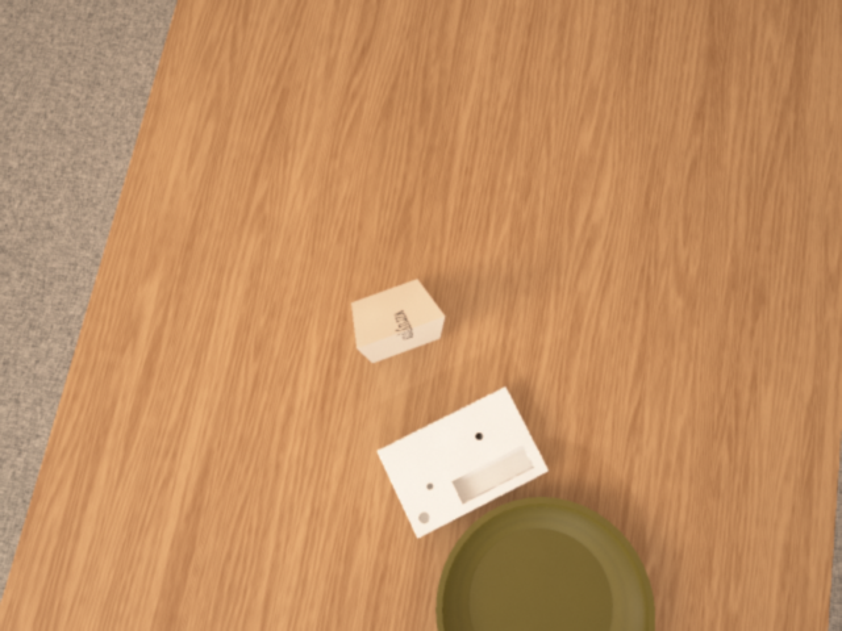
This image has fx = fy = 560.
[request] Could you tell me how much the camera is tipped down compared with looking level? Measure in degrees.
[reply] 80 deg
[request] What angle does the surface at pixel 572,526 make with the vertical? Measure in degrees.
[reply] 60 deg
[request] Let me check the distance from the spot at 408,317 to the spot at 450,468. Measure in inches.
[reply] 4.4 inches
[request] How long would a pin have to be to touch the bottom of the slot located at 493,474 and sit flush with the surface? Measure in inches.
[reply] 0.3 inches
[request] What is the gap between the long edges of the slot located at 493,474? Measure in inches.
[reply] 0.6 inches
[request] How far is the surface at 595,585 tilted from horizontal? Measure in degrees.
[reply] 0 deg
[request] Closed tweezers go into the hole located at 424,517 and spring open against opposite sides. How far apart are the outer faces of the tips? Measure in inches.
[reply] 0.3 inches
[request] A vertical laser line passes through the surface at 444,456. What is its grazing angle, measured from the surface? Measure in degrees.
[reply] 90 deg
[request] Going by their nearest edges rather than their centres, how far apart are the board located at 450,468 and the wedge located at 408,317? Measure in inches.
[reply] 2.0 inches
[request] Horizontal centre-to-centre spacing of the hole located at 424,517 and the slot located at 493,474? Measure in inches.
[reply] 2.1 inches
